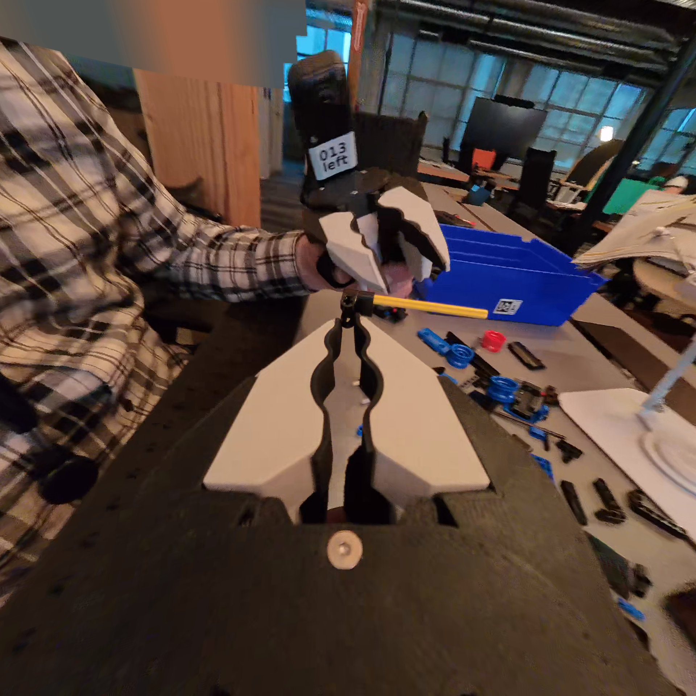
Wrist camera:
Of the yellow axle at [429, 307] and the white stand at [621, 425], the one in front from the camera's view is the yellow axle.
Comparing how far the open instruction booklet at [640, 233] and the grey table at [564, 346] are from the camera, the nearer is the open instruction booklet.
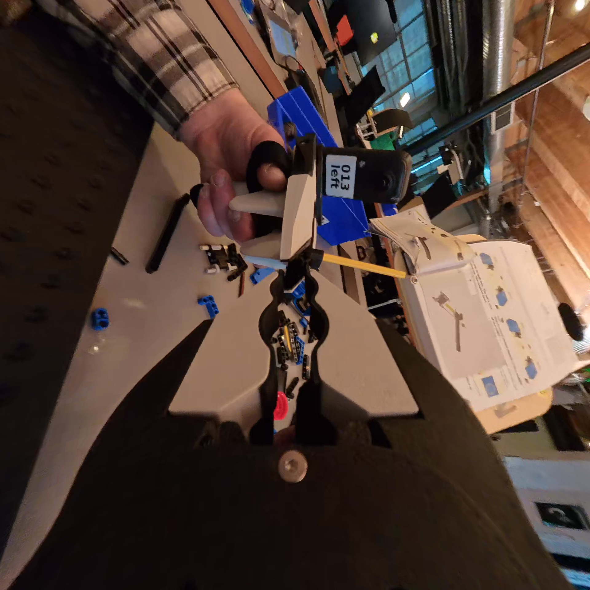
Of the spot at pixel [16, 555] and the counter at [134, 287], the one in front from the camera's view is the spot at pixel [16, 555].
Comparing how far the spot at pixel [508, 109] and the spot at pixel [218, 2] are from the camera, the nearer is the spot at pixel [218, 2].
